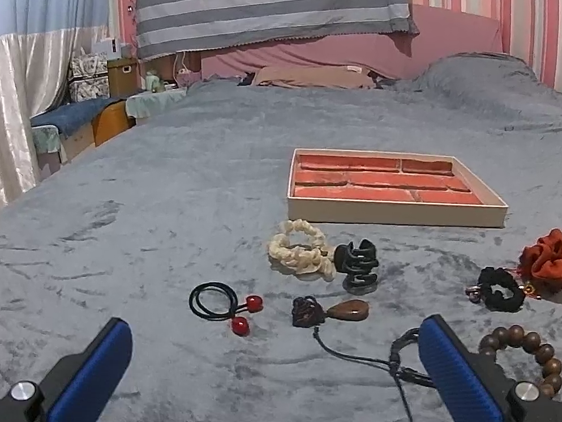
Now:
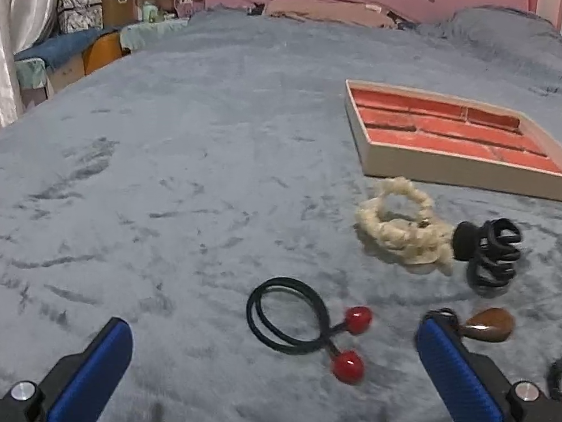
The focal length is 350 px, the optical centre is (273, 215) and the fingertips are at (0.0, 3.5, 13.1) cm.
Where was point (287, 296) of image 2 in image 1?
[215, 292]
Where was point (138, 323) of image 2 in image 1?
[127, 303]
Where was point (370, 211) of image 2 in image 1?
[275, 242]
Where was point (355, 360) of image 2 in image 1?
[244, 322]
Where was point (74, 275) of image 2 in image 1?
[91, 282]
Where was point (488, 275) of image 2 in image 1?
[356, 279]
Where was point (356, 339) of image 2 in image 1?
[251, 314]
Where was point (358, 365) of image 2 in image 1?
[246, 325]
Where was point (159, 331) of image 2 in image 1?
[137, 307]
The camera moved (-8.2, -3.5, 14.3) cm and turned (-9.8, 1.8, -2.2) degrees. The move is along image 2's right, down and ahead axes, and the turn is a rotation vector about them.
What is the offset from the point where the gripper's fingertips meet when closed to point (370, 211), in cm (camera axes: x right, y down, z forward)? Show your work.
Match in image 1: (275, 242)
Lens distortion: small
Without the rotation = (275, 242) rotated by (9.8, -1.8, 2.2) degrees = (264, 182)
Shift in x = 264 − 370 = -106 px
Pixels from centre = 264 − 273 = -9 px
Depth = (focal length × move right − pixels from centre × move ahead) ÷ shift = (350 × (-8.2) − (-9) × 14.3) ÷ (-106) = (-2870 − (-128.7)) ÷ (-106) = -2741.3 ÷ (-106) = 25.9 cm
Right of the camera ≈ 7.4 cm
Down from the camera ≈ -0.3 cm
From the fingertips = (right, down, depth) − fingertips = (7.4, -0.3, 25.9) − (0.0, 3.5, 13.1) = (7.4, -3.8, 12.8) cm
If I closed now, would that point be between the fingertips? no
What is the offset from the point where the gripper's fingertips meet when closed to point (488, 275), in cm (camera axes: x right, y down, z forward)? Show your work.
Match in image 1: (356, 279)
Lens distortion: too large to triangulate
Estimated depth ≈ 21.2 cm
Right of the camera ≈ 15.3 cm
Down from the camera ≈ 4.2 cm
From the fingertips = (right, down, depth) − fingertips = (15.3, 4.2, 21.2) − (0.0, 3.5, 13.1) = (15.3, 0.7, 8.1) cm
If I closed now, would that point be between the fingertips? no
